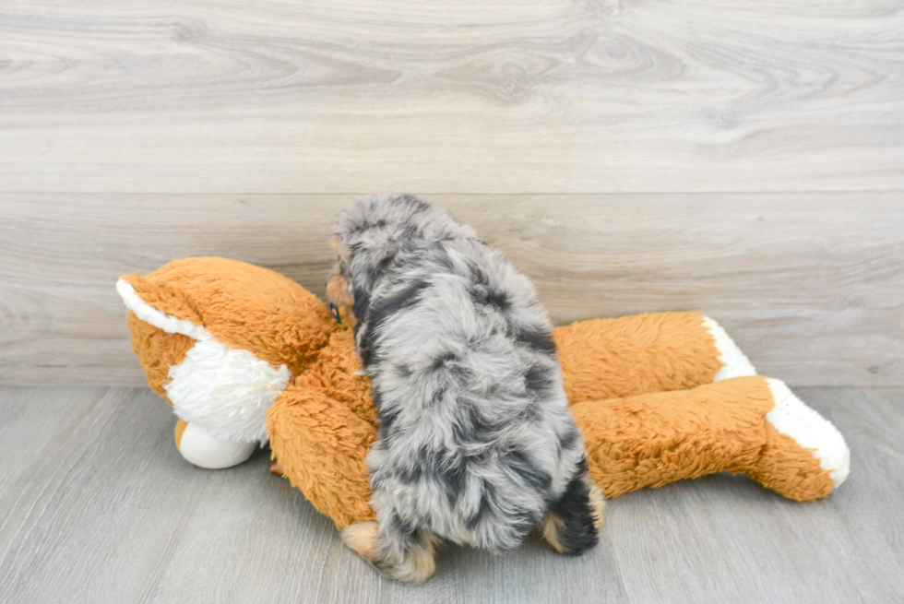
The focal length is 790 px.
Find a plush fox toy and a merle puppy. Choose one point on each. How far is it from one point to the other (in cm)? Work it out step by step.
Plush fox toy: pixel (327, 407), depth ≈ 63.1 cm
Merle puppy: pixel (455, 392), depth ≈ 56.3 cm
Gap in the image plane ≈ 10.4 cm
Depth gap = 63.1 - 56.3 = 6.8 cm
Total distance = √(gap in the image plane² + depth gap²) = √(10.4² + 6.8²) = 12.4 cm
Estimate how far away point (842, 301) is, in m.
0.823
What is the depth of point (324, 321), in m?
0.703
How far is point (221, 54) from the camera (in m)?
0.726
